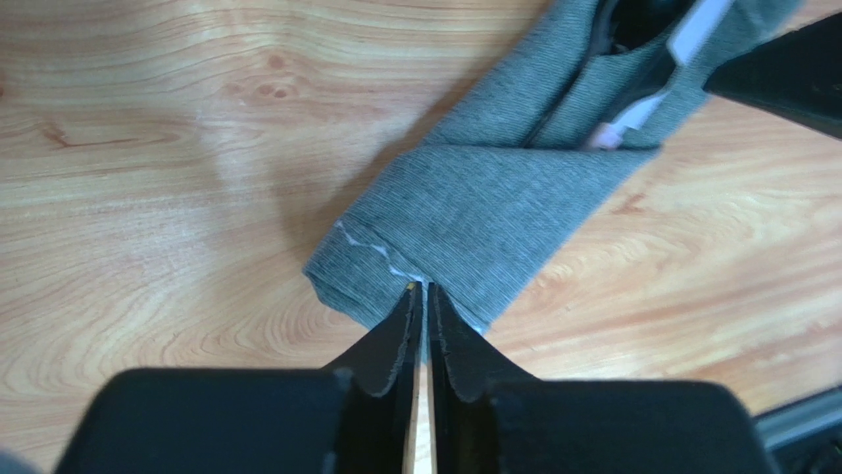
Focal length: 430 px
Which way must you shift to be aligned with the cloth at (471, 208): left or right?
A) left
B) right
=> B
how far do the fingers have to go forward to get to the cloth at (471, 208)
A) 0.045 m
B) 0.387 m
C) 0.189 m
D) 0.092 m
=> A
